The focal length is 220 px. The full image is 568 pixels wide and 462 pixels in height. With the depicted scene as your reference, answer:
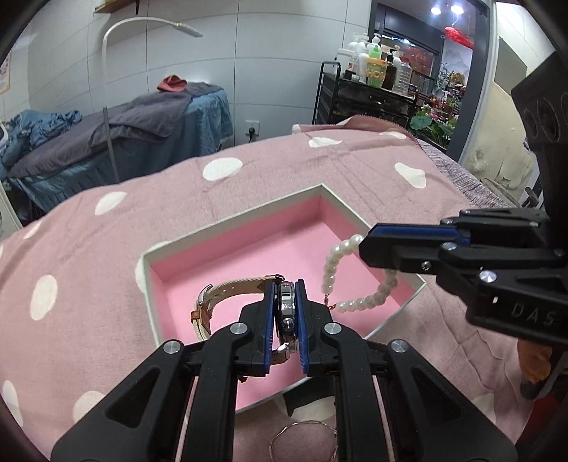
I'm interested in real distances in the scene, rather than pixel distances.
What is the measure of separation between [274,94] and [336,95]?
0.568 meters

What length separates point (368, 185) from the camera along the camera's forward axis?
1.000ft

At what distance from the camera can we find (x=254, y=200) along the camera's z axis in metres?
0.283

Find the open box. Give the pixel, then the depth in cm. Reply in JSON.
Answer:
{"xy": [234, 220], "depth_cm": 20.1}

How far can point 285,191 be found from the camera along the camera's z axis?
0.295 metres

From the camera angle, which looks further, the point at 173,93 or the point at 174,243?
the point at 173,93

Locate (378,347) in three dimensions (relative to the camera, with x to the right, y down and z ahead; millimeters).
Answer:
(37, 46, 71)

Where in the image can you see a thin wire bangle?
(302, 430)

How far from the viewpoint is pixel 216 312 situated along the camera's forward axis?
0.597ft

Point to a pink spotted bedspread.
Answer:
[89,284]

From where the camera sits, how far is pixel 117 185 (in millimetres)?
312

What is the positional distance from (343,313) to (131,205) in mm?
314

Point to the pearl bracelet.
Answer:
[334,263]

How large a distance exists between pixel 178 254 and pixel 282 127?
49.66 inches

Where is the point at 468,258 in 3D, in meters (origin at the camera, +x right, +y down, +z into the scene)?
(0.071, 0.011, 0.061)

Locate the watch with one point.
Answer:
[249,295]

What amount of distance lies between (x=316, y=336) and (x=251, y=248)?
0.532ft

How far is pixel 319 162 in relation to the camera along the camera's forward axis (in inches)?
13.50

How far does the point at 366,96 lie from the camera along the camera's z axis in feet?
2.227

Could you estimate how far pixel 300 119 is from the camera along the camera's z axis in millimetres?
1217

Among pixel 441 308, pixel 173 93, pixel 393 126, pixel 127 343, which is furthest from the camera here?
pixel 173 93
